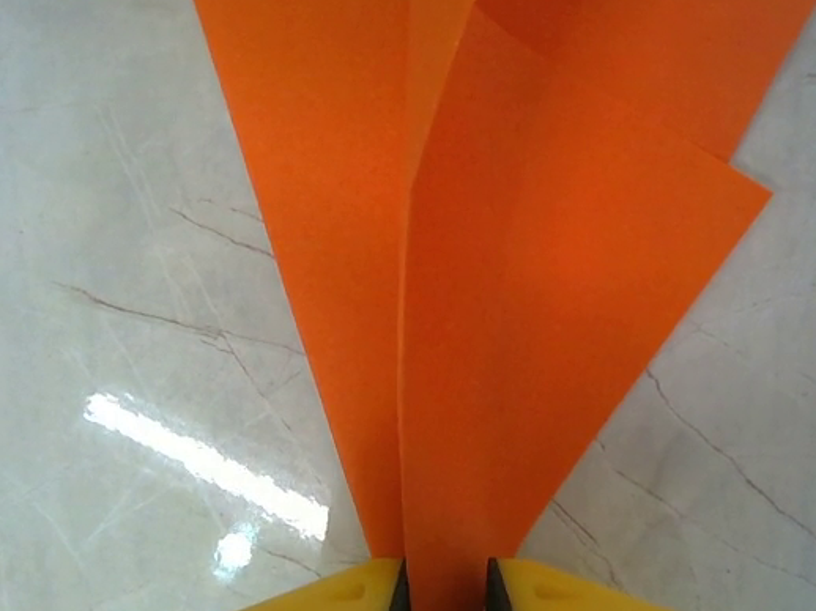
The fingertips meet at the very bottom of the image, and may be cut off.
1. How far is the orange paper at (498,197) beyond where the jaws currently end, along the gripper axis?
2.3 centimetres.
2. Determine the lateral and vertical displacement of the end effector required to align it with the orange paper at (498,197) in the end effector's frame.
Right 0.7 centimetres, up 5.4 centimetres.
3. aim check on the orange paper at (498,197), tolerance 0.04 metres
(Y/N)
N.
